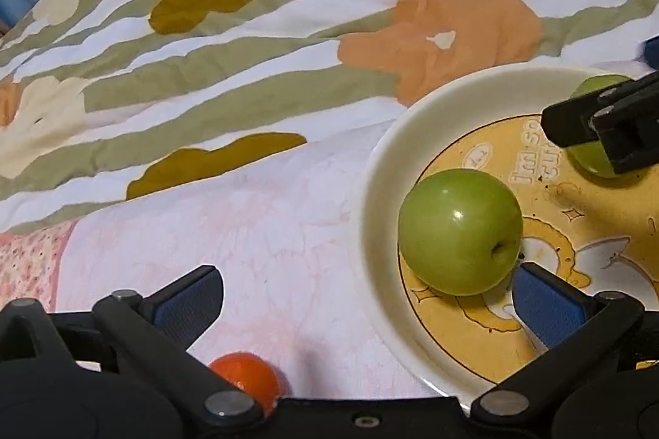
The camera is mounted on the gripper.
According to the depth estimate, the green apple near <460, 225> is 7.1 inches from the camera.
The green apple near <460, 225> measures 2.1 inches across.
